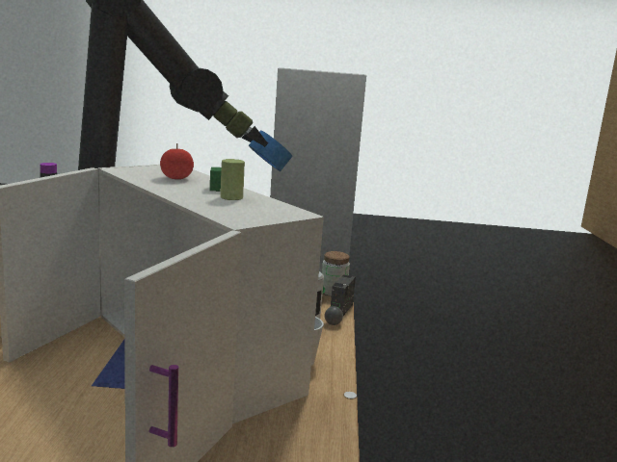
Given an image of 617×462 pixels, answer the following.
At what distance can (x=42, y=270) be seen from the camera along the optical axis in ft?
3.651

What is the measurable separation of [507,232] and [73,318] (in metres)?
4.887

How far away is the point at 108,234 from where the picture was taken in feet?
4.083

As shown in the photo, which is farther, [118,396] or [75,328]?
[75,328]

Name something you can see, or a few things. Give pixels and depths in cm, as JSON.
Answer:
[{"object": "cylinder", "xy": [232, 179], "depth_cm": 102.1}, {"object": "box", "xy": [343, 293], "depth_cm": 135.9}]

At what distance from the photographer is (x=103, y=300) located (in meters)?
1.275

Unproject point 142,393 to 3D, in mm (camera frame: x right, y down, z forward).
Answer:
(-187, 183, 704)

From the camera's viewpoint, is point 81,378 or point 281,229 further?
point 81,378

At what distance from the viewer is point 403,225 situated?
5.516 m

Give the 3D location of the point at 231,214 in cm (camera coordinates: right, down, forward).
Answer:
(-11.6, -2.6, 94.7)

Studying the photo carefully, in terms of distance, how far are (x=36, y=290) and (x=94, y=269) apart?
0.150 meters

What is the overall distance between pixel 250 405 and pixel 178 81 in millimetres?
797

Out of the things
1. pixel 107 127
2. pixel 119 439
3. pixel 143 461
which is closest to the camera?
pixel 143 461

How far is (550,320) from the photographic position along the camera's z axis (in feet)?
12.062

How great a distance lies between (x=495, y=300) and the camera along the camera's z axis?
391.1cm

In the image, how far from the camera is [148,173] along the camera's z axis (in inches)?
46.77

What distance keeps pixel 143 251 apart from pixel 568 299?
3409 millimetres

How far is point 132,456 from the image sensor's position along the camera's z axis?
716 mm
